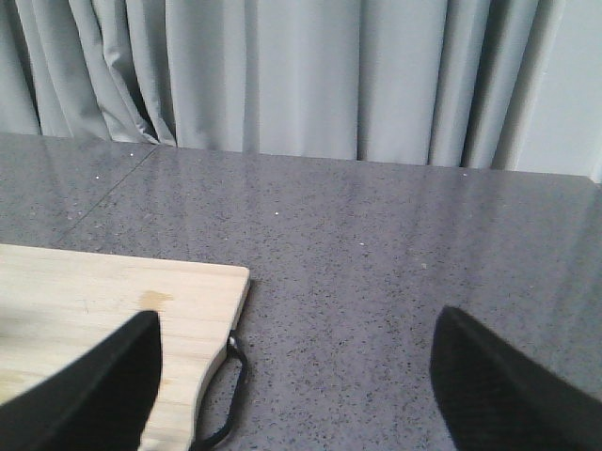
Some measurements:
Query: Can you tell how far the grey counter at [376, 244] is from the camera? Measure in cm.
Result: 51.8 centimeters
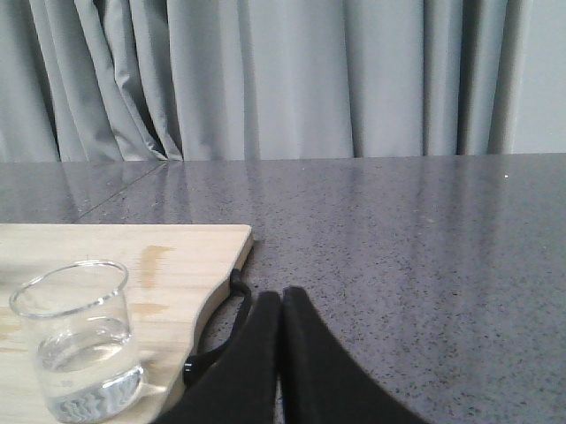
Query: Can you tell how far point [172, 137] is from the camera? Measure in cm.
Result: 73.7 centimeters
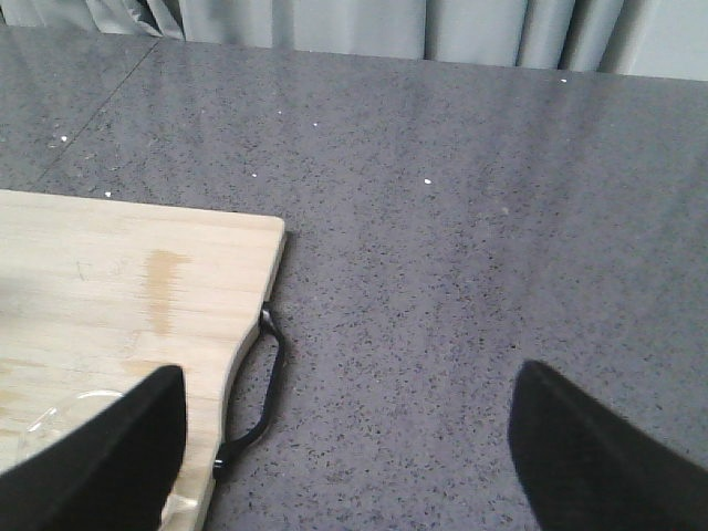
Query: Can you tell how far point [6, 103] is from the camera? Measure in cm.
Result: 54.1 centimeters
